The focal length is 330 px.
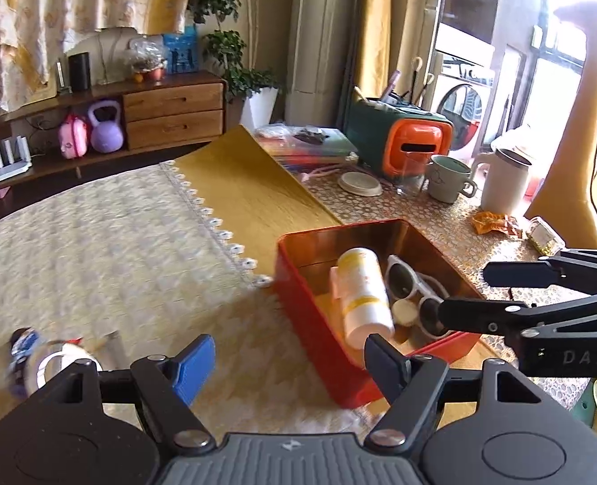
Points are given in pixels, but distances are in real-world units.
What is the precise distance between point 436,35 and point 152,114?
144.3 centimetres

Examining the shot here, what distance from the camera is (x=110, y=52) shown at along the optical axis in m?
1.391

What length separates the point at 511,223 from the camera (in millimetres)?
558

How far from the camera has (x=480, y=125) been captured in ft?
6.646

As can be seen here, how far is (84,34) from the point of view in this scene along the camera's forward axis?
1168mm

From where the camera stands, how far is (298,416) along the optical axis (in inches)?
10.11

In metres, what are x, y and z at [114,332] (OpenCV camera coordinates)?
(-0.188, 0.090, 0.297)

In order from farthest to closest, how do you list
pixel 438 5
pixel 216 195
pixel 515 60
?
pixel 515 60, pixel 438 5, pixel 216 195

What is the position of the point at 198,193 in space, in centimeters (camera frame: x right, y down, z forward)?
(-16.5, -8.2, 53.7)

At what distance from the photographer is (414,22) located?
1.351 meters

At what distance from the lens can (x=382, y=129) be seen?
1.946 feet

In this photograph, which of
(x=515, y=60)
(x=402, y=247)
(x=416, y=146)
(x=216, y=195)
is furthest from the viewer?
(x=515, y=60)

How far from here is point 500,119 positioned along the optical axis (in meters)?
2.232

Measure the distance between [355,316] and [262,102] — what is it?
1.609 metres

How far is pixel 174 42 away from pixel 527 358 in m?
1.954

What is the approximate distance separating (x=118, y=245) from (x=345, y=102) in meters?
1.525

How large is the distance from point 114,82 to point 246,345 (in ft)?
5.876

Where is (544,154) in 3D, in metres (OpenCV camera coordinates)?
(1.896, -0.703, 2.003)

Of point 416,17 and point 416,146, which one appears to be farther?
point 416,17

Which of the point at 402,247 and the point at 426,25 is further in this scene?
the point at 426,25

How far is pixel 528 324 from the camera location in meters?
0.116

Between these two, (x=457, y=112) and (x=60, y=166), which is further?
(x=457, y=112)

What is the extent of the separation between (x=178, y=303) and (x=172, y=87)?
55.40 inches
